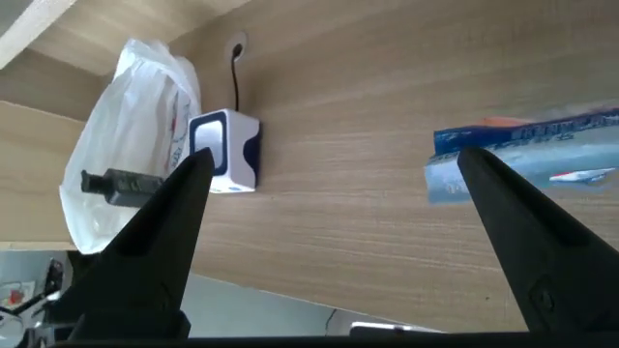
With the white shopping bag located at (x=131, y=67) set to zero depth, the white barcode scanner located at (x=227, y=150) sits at -12.2 cm.
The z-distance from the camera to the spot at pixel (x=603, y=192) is 25.9 cm.
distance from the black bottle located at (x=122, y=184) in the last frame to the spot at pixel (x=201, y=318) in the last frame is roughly 119.1 cm
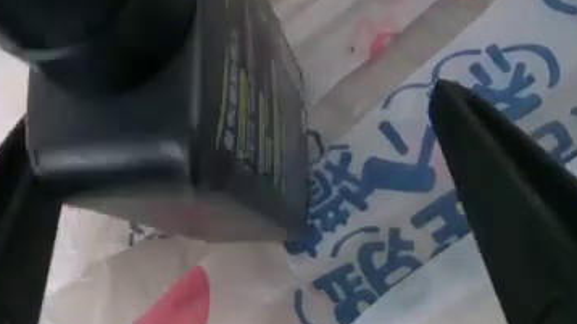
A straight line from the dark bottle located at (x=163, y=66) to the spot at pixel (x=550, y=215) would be 6.6 cm long.
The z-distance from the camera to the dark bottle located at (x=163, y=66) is 7.8 cm.
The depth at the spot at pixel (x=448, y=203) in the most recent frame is 17.7 cm.
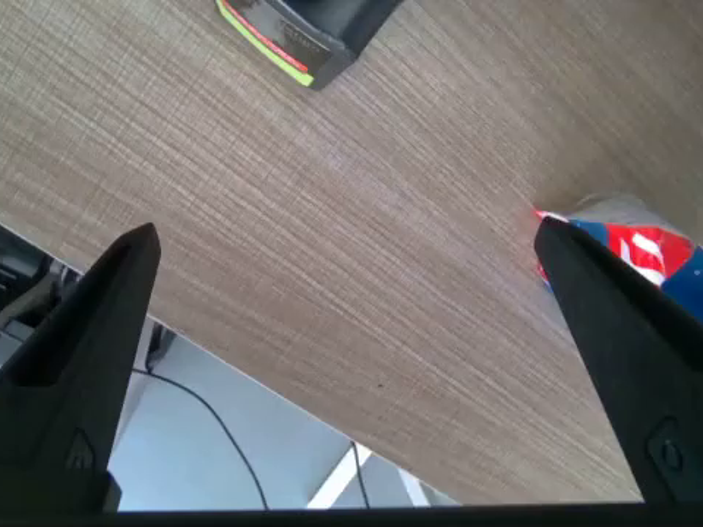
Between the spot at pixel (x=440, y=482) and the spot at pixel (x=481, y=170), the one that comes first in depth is the spot at pixel (x=481, y=170).
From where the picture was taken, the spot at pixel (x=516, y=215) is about 28.1 cm away.
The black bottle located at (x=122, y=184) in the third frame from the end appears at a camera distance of 53.6 cm.
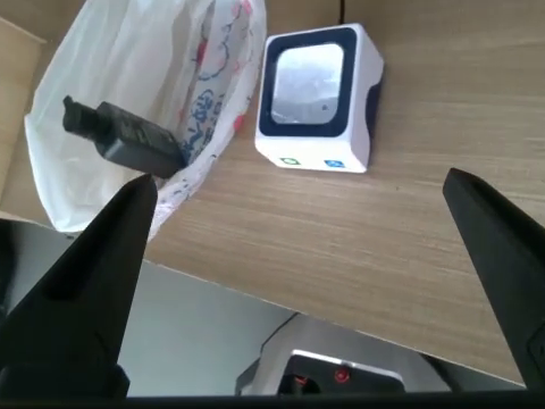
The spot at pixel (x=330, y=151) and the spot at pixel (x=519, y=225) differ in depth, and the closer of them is the spot at pixel (x=519, y=225).
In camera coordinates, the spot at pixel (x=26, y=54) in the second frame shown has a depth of 6.5 cm.
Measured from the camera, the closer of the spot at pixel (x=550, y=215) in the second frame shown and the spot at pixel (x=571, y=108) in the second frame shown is the spot at pixel (x=550, y=215) in the second frame shown.
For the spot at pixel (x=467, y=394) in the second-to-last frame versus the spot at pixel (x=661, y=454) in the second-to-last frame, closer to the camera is the spot at pixel (x=661, y=454) in the second-to-last frame.
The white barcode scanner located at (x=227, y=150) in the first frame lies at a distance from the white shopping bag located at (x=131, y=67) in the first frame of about 28.5 cm.
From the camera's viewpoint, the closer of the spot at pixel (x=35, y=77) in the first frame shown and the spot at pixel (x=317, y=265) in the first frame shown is the spot at pixel (x=317, y=265) in the first frame shown.
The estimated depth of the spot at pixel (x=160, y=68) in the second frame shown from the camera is 7.8 cm.
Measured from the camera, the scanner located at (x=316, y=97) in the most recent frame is 31.4 cm away.
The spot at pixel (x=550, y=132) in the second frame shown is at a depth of 17.5 cm.
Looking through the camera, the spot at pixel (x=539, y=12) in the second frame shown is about 18.0 cm away.
